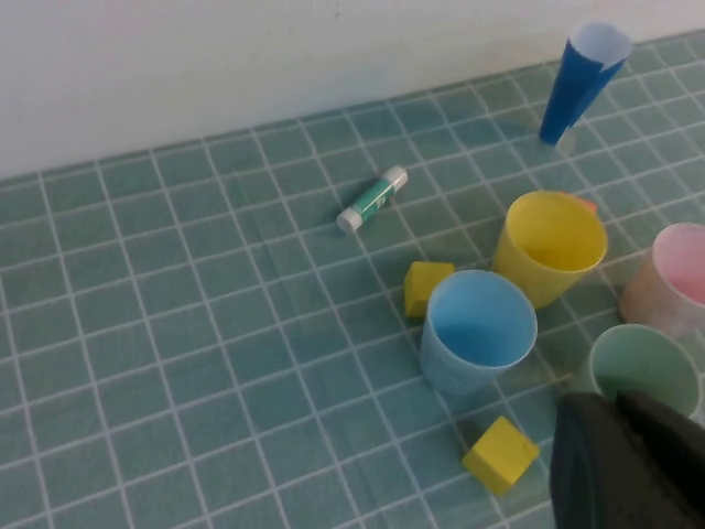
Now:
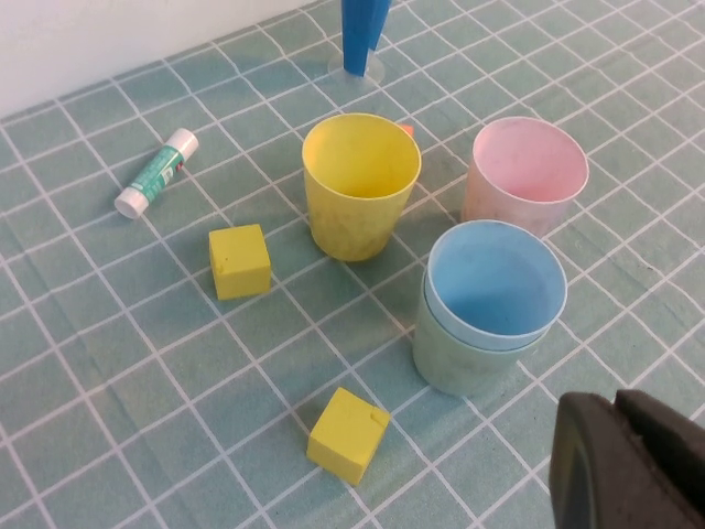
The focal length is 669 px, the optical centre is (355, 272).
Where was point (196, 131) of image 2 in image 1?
[406, 168]
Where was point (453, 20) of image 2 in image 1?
[643, 108]
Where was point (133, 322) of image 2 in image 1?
[338, 318]
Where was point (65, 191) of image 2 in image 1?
[298, 198]
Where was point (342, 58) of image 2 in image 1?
[538, 127]
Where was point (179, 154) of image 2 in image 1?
[391, 187]
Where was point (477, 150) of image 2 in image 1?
[656, 245]
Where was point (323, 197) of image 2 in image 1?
[517, 255]
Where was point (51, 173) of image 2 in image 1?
[289, 181]
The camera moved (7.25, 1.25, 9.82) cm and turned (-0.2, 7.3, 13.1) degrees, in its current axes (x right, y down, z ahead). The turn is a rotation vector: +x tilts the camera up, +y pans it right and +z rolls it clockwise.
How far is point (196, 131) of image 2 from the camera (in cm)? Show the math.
In image 1: (406, 168)
Lens distortion: small
Without the rotation = (406, 168) rotated by (0.2, -7.3, -13.1) degrees = (296, 166)
Disparity in x = 296 − 196 = 100 px
Pixels from centre = 296 − 355 = -59 px
Depth = (focal length × move right − pixels from centre × move ahead) ÷ disparity = (669 × 7.25 − (-59) × 9.82) ÷ 100 = (4850.25 − (-579.38)) ÷ 100 = 5429.63 ÷ 100 = 54.3 cm
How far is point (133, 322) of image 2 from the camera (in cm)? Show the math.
In image 1: (338, 318)
Lens distortion: small
Without the rotation = (338, 318) rotated by (0.2, -7.3, -13.1) degrees = (264, 329)
Disparity in x = 264 − 133 = 131 px
Pixels from centre = 264 − 355 = -91 px
Depth = (focal length × move right − pixels from centre × move ahead) ÷ disparity = (669 × 7.25 − (-91) × 9.82) ÷ 131 = (4850.25 − (-893.62)) ÷ 131 = 5743.87 ÷ 131 = 43.8 cm
